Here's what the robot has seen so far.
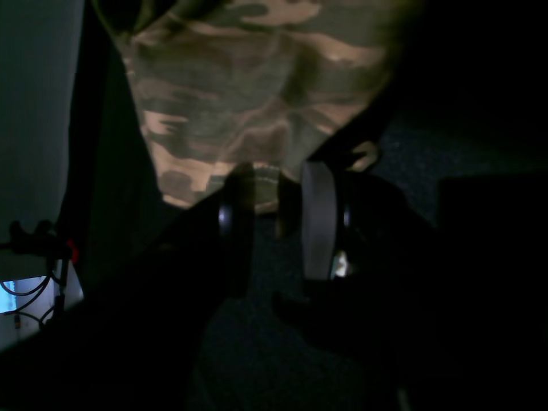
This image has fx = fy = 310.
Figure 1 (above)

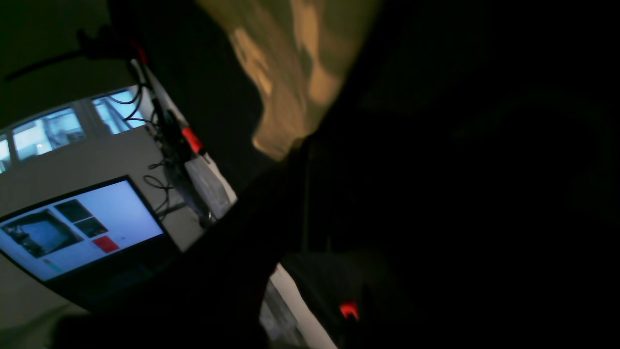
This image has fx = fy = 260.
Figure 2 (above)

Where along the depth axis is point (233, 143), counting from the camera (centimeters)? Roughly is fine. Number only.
29
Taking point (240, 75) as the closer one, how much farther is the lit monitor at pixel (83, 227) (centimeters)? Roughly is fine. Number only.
60
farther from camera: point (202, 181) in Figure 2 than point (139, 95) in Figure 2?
No
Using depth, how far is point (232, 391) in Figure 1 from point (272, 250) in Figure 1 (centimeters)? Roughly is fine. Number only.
12
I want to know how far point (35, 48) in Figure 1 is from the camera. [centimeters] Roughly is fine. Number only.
56
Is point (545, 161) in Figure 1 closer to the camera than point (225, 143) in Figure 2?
Yes
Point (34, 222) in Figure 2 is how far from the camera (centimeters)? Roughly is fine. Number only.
73
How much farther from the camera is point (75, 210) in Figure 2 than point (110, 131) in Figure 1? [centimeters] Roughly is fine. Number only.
34
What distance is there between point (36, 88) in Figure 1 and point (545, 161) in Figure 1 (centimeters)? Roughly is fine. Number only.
75
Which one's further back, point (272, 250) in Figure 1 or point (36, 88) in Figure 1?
point (36, 88) in Figure 1
